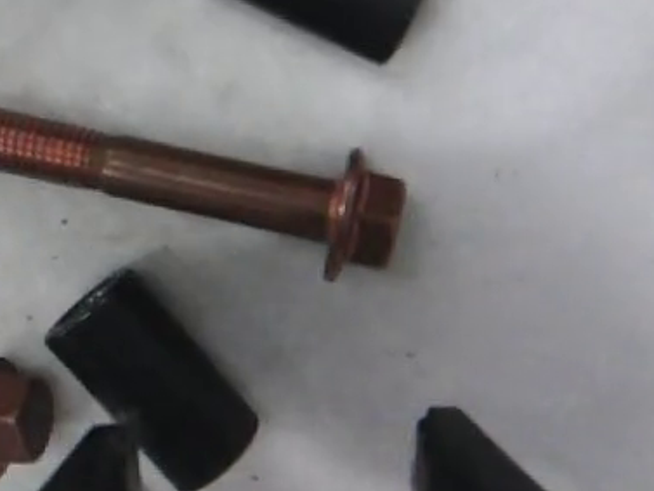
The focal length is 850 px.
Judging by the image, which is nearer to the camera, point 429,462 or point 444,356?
point 429,462

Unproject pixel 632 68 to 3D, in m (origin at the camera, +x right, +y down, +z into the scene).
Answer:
(0.050, -0.029, 0.144)

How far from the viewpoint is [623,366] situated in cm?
16.0

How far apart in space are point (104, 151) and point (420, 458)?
67mm

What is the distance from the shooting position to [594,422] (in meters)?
0.16

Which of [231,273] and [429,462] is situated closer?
[429,462]

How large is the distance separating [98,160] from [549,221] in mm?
77

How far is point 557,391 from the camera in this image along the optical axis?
0.16 meters

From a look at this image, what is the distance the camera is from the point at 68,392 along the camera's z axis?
0.15 metres

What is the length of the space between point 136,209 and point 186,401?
0.111ft

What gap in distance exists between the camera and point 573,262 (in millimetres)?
154

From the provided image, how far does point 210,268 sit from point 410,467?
6.1 cm

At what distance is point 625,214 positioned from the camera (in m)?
0.15

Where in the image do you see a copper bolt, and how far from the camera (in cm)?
(162,181), 13.3 cm

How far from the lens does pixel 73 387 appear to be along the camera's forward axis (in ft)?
0.51

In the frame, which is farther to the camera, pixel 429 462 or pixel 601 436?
pixel 601 436

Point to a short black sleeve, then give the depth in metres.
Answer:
(155, 382), 0.139 metres

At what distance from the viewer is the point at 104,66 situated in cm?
13.8

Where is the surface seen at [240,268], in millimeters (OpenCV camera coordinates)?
(-15, 4, 150)

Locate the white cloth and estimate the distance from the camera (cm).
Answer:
[608, 188], 15.0 cm
